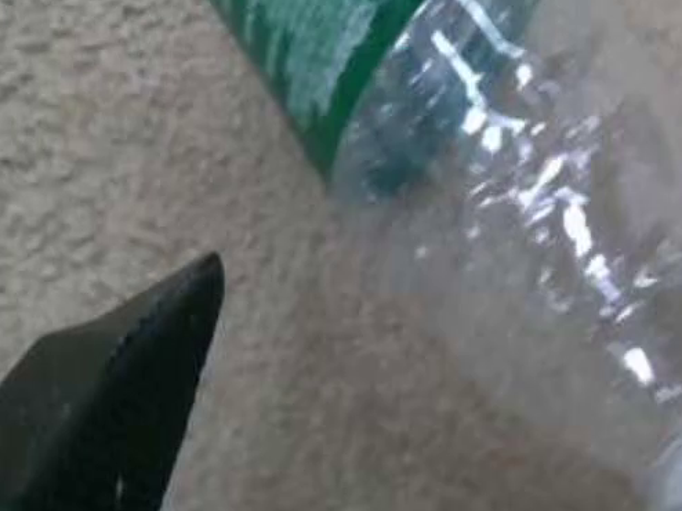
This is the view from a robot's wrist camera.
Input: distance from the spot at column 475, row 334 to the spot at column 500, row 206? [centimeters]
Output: Approximately 2.3 centimetres.
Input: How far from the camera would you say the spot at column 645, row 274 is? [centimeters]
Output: That's 11.6 centimetres.
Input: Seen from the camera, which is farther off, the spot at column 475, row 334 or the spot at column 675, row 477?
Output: the spot at column 475, row 334
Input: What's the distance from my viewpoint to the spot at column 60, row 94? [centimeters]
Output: That's 16.6 centimetres.
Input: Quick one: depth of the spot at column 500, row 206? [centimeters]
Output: I'd estimate 12.1 centimetres.
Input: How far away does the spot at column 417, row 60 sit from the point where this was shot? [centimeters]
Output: That's 11.5 centimetres.
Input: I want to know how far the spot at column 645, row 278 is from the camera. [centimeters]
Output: It's 11.6 centimetres away.
